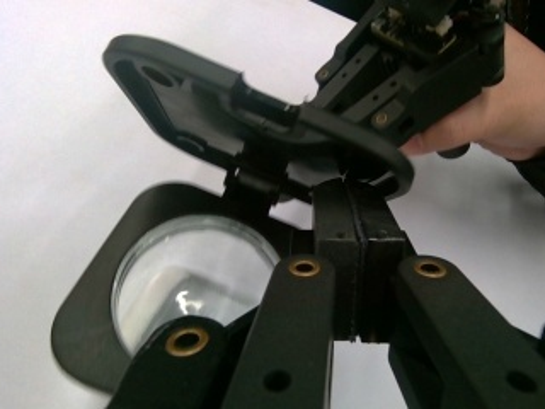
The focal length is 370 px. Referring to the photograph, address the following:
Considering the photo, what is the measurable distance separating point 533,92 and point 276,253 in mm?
158

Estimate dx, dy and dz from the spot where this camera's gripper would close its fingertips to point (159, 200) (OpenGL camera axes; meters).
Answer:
(-0.061, 0.004, -0.029)

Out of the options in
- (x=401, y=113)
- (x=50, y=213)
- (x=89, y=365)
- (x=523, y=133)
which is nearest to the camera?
(x=89, y=365)

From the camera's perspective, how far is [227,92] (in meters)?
0.083

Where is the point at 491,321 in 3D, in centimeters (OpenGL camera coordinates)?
(3.6, -1.9, -5.7)

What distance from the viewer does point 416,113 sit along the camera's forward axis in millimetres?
162

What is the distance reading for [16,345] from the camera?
0.177 m

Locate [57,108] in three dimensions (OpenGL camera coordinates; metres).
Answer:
(-0.140, 0.063, -0.254)

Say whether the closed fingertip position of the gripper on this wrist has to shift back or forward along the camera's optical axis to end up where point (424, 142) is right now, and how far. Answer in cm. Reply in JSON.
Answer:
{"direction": "forward", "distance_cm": 7.4}

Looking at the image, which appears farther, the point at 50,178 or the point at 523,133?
the point at 50,178

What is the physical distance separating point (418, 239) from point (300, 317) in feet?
0.730

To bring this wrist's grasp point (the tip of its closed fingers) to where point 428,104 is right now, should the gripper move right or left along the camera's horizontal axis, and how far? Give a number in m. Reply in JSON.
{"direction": "right", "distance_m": 0.050}

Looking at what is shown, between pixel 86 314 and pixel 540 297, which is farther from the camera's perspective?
pixel 540 297

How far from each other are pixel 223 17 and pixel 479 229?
0.296 m

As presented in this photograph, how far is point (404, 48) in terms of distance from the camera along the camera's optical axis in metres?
0.165

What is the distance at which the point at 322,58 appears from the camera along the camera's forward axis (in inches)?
13.97

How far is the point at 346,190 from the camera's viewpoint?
0.371 ft

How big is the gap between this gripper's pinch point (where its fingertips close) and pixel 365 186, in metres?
0.012

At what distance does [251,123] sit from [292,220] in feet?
0.512

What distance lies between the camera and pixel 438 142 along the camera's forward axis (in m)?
0.183

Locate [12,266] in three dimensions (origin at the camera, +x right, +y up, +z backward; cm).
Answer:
(-12.8, -3.1, -19.5)

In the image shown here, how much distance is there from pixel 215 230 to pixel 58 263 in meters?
0.109

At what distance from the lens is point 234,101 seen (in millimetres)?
87

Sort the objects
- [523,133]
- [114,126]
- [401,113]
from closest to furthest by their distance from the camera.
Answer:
1. [401,113]
2. [523,133]
3. [114,126]

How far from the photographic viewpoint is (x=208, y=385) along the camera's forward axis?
5.3 centimetres

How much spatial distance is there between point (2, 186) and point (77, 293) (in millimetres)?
140

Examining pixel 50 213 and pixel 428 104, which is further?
pixel 50 213
